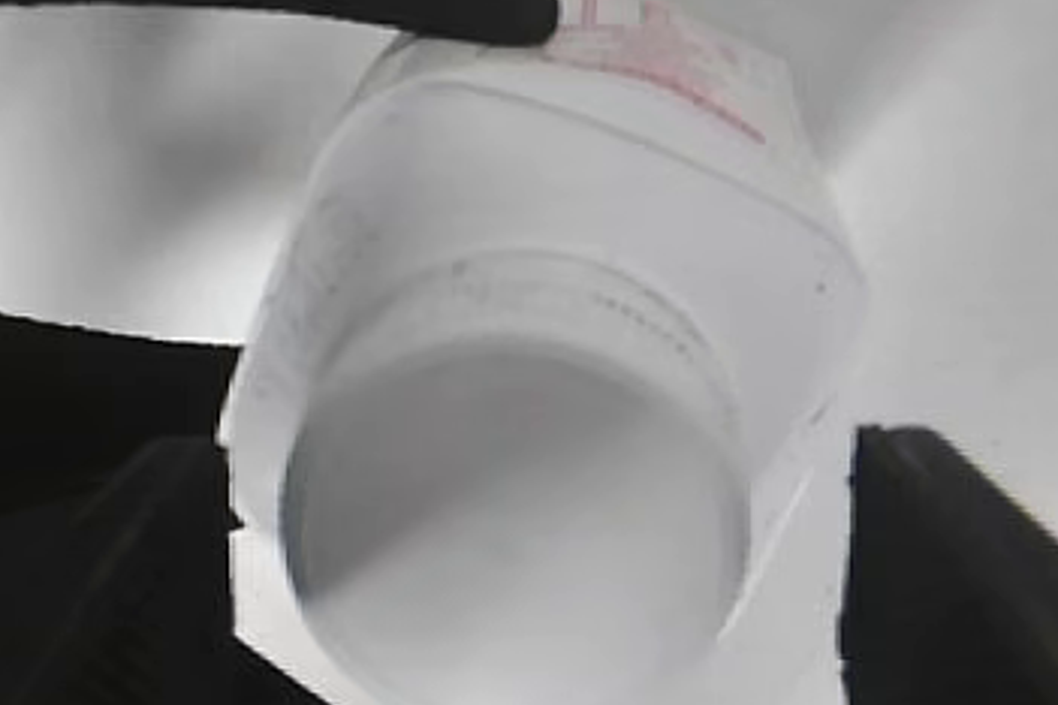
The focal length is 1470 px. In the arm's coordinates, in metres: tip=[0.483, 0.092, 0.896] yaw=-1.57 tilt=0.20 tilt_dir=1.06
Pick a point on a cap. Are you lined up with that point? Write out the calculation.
Cap: pixel (504, 531)
Spot straight below the gripper: (541, 545)
Offset right in the picture ≈ -0.003 m
Offset up in the picture ≈ 0.003 m
Picture right, in the arm's axes = (cos(yaw), sin(yaw)) = (cos(-1.57), sin(-1.57)) = (0.001, -1.000)
Picture up, in the arm's axes = (-sin(yaw), cos(yaw)) = (1.000, 0.001)
Move = offset right × picture right + offset up × picture up = -0.003 × (0.001, -1.000) + 0.003 × (1.000, 0.001) = (0.003, 0.003) m
New position = tip + move = (0.483, 0.092) + (0.003, 0.003) = (0.486, 0.095) m
Distance to move = √(0.003² + 0.003²) = 0.004 m
Lined up (within 0.02 m)? 0.004 < 0.02, so yes
